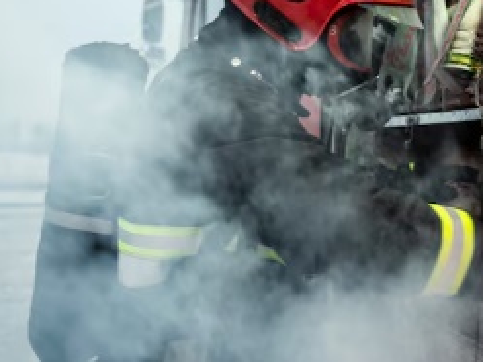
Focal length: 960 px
(1) How much distance separates the camera from the firefighting equipment near (85,208), in meters?
Solution: 1.6 meters
(2) What's farther from the viewpoint: the spot at pixel (257,51) or the reflective stripe on sleeve near (452,251)?
Solution: the spot at pixel (257,51)
(3) Find the distance between the firefighter and the camera. I need it in meters.
Solution: 1.4 meters
(4) What's the camera depth reading for the spot at pixel (313,171), in meters?
Solution: 1.4 meters
